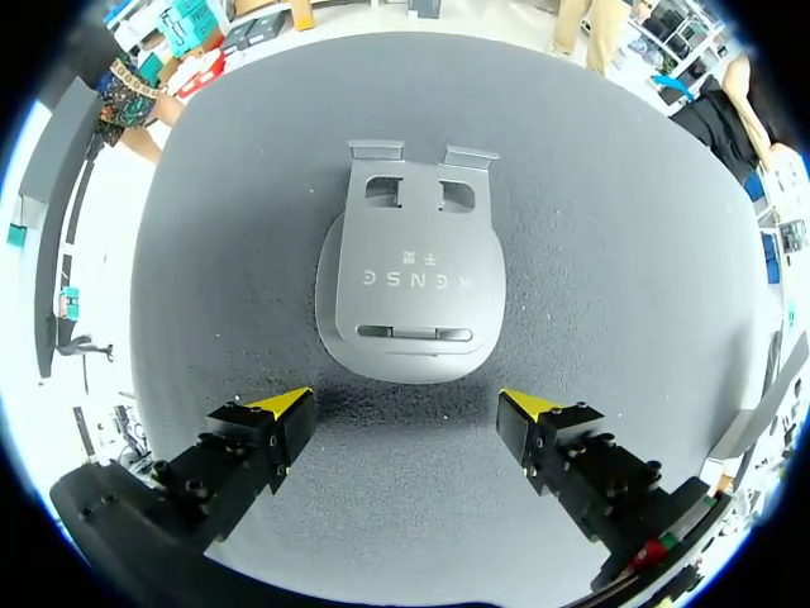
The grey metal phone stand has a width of 3 inches.
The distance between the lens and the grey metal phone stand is 4 inches.
